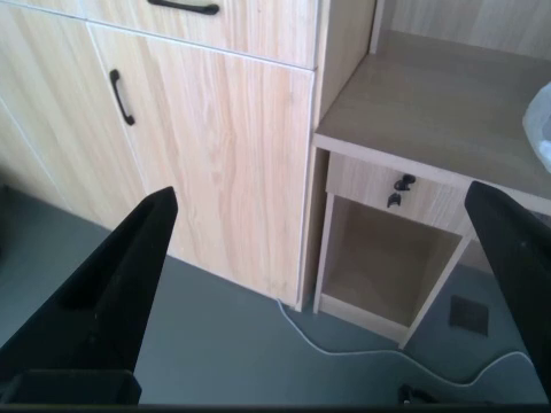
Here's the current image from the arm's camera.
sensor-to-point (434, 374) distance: 1022 millimetres
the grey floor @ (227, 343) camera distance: 1078 millimetres
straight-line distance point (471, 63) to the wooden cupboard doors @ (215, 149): 574 millimetres
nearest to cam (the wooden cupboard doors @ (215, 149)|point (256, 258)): the wooden cupboard doors @ (215, 149)
